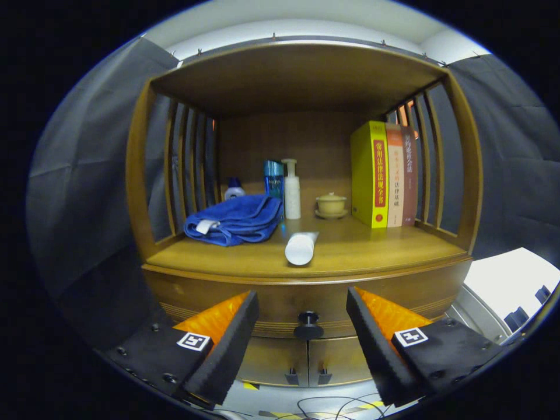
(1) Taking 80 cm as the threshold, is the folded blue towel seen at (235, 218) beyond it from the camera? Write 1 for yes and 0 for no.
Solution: 0
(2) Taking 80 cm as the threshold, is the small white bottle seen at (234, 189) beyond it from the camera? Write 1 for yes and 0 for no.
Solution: 0
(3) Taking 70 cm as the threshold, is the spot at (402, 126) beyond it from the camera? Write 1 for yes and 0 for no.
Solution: 0
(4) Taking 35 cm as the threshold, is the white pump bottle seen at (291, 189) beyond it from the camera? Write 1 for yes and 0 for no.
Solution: 1
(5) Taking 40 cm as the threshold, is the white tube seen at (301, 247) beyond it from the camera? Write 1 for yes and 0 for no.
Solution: 0
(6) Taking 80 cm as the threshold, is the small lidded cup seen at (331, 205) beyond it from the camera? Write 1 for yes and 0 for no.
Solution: 0
